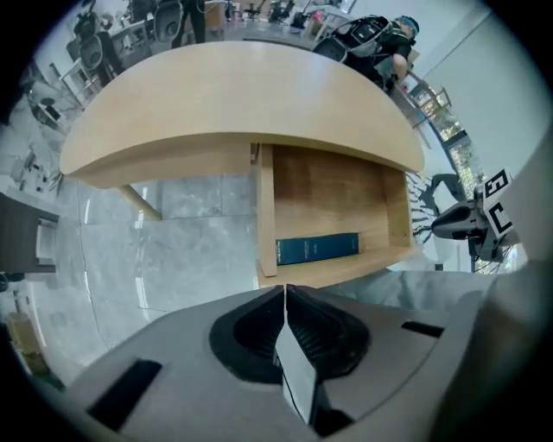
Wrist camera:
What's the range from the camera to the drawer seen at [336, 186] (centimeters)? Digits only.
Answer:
24.5
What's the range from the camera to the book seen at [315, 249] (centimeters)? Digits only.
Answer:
19.6
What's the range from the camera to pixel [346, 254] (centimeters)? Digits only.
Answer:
21.0
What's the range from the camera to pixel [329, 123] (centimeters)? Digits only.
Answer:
14.1
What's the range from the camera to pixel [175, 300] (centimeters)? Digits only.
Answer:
40.2
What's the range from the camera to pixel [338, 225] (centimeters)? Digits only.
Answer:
23.7
